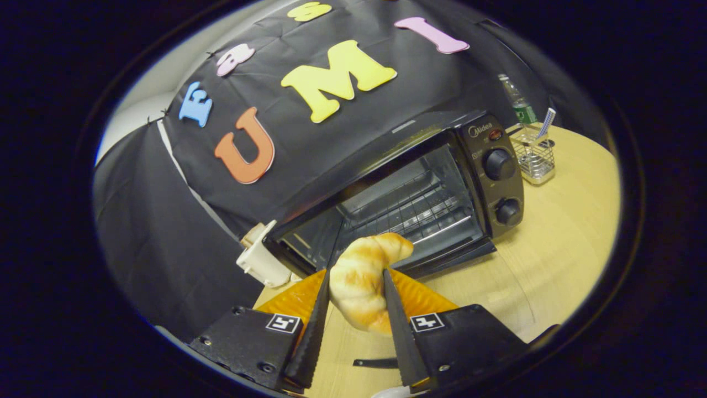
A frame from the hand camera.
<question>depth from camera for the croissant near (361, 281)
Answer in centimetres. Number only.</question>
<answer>12.0</answer>
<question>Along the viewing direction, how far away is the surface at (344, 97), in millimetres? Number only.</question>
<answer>488</answer>
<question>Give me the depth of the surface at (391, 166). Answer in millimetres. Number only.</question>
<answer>167</answer>
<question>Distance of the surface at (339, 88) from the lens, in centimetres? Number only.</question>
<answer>47.5</answer>
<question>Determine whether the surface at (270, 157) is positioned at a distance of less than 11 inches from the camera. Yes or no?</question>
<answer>No</answer>
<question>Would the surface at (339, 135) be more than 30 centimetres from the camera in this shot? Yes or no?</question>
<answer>Yes</answer>
